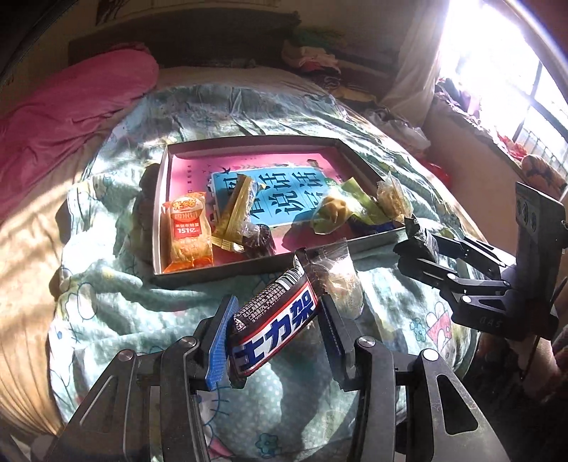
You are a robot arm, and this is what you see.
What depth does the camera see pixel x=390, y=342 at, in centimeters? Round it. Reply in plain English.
Pixel x=390, y=342 appears at a camera distance of 18 centimeters.
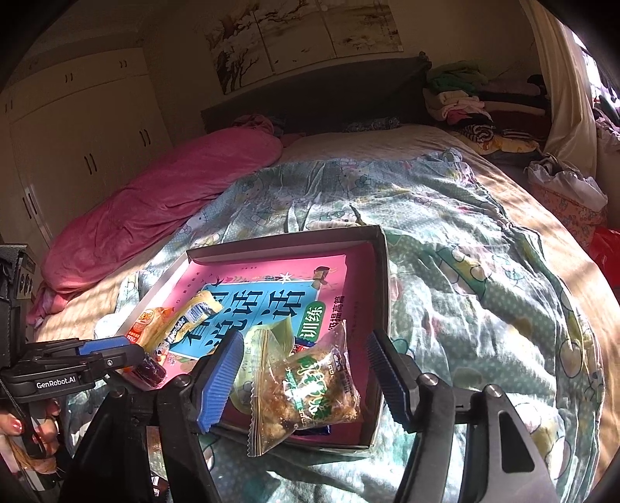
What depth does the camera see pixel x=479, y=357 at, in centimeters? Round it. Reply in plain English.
Pixel x=479, y=357 appears at a camera distance of 13 centimeters.
